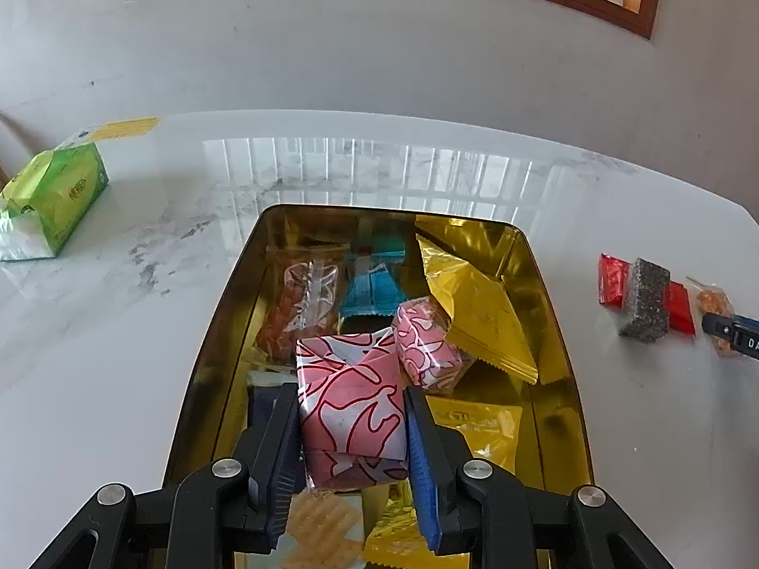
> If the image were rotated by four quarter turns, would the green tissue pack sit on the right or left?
left
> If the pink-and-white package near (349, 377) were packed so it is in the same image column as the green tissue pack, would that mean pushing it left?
yes
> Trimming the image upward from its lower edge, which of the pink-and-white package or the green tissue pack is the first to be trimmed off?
the pink-and-white package
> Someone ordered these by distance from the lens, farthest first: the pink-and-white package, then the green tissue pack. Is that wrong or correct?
wrong
